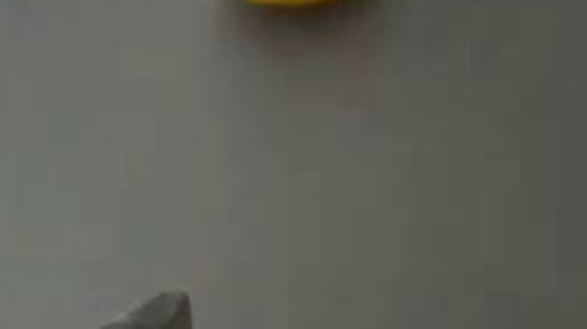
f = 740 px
depth to the spot at pixel (222,247) (millimeters) = 219
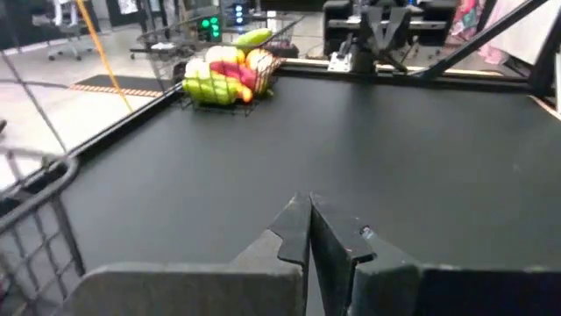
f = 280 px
depth to the spot at pixel (102,218) (millimeters) = 291
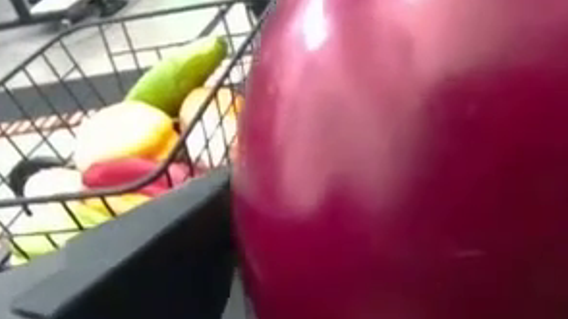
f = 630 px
depth to the spot at pixel (377,194) (millimeters) = 68
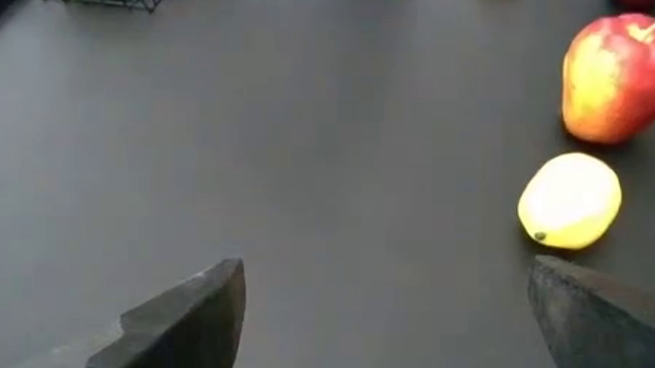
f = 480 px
depth to the spot at pixel (478,63) (millimeters) = 418
